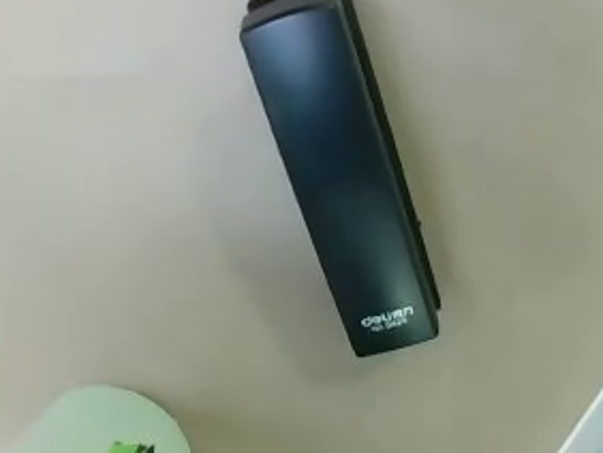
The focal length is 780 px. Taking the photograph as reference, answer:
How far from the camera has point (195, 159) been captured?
0.261 m

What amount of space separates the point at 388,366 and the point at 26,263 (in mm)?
139

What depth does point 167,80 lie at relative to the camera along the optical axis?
25.4 centimetres

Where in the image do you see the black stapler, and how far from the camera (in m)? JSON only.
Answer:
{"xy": [341, 189], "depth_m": 0.210}

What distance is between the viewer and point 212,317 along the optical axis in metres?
0.276

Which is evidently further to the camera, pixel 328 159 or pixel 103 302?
pixel 103 302

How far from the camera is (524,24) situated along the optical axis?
0.231m

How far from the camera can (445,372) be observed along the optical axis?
0.886ft

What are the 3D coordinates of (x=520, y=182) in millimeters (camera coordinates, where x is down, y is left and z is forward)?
(-14, -71, 246)

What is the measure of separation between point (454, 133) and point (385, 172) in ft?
0.157

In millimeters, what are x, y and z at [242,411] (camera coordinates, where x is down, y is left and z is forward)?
(69, 22, 286)

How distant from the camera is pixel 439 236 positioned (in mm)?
253

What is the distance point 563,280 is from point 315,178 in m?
0.100

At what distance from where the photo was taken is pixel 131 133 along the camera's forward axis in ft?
0.857

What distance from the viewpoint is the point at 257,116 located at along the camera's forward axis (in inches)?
9.98

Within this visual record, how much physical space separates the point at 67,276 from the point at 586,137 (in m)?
0.190
